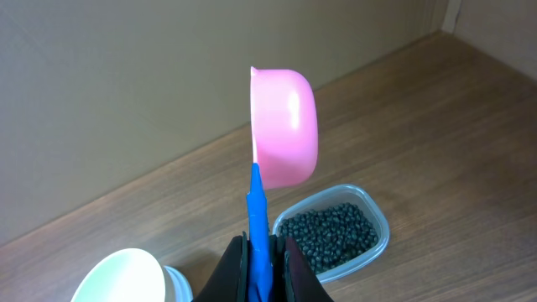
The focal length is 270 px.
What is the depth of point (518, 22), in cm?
50.9
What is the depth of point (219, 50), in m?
0.523
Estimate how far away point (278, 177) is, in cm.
14.2
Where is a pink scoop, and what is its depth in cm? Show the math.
Position in the image: (282, 101)
Edges: (281, 70), (287, 185)
Size in the image = √((287 - 281)² + (185 - 70)²) = 115 px
Physical size ≈ 6.2 cm
Depth = focal length · physical size / size in the image = 270 · 6.2 / 115 = 14.6 cm
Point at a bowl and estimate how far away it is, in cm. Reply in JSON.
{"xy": [344, 193], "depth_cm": 43.1}
